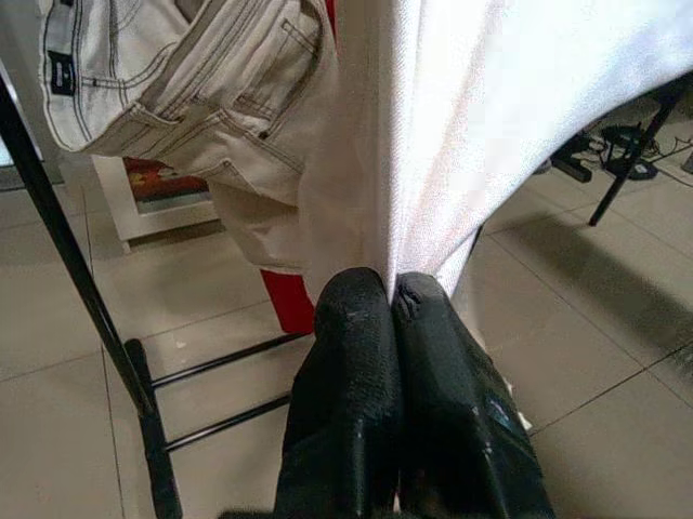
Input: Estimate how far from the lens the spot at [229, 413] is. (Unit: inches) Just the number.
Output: 33.8
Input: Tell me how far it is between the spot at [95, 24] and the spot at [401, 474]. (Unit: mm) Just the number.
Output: 545
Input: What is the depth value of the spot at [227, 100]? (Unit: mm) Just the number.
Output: 384
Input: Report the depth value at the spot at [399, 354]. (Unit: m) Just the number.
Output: 0.070
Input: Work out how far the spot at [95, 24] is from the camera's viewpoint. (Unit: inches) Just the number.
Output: 17.7
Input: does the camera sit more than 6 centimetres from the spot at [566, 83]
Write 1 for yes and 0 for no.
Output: 1
